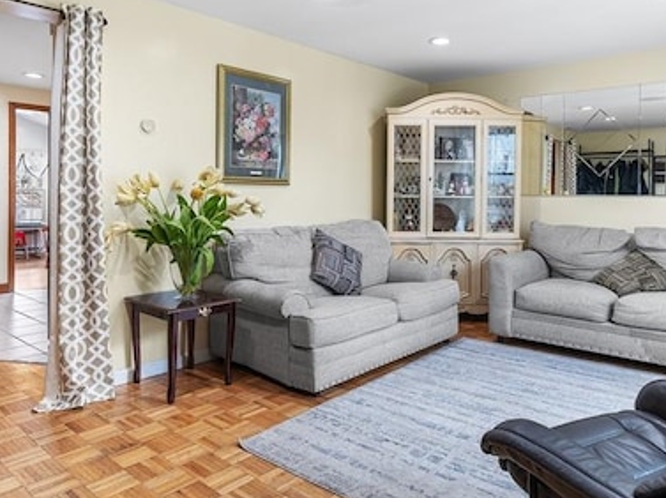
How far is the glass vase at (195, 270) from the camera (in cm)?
304.5
